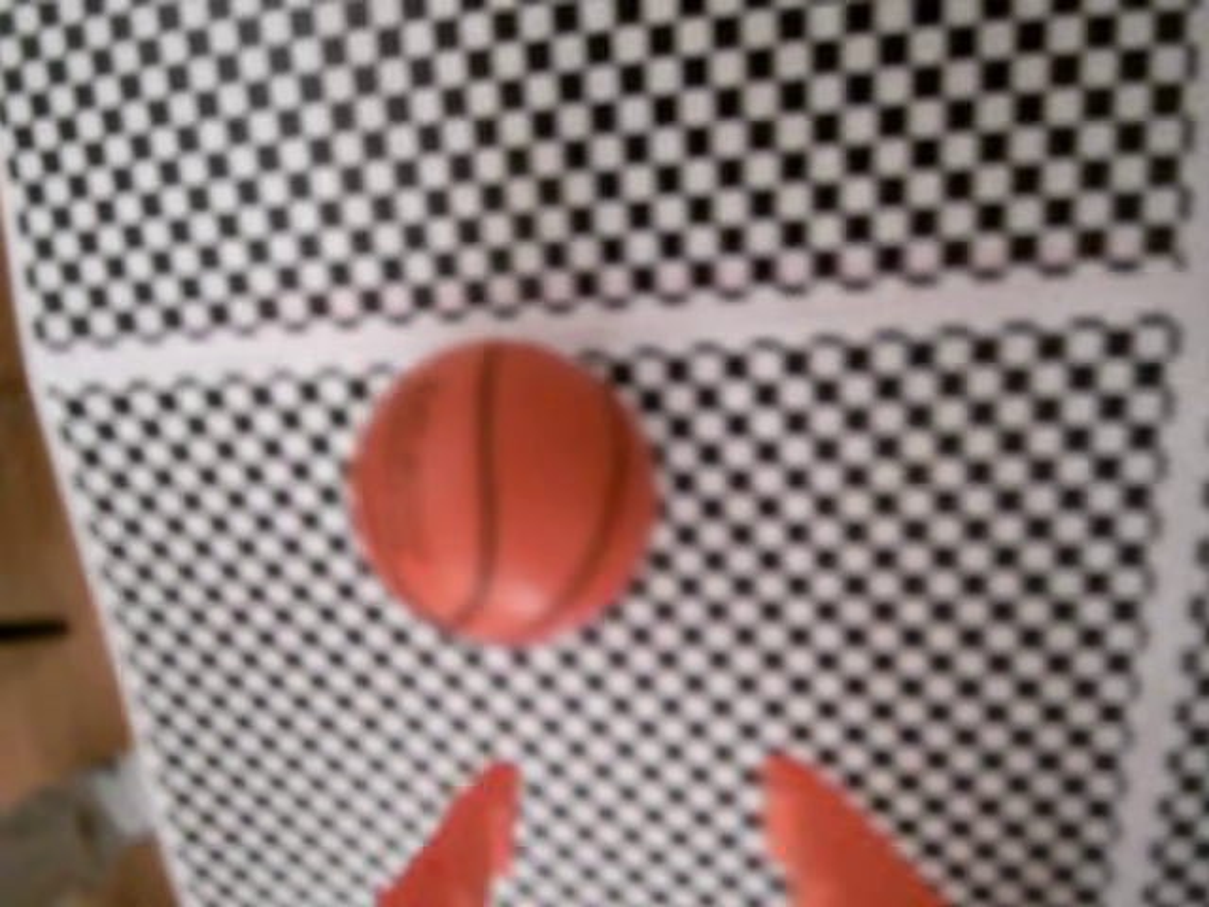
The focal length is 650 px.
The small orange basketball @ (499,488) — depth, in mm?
Roughly 107 mm from the viewpoint.
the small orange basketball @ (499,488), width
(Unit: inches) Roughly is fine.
That'd be about 2 in.
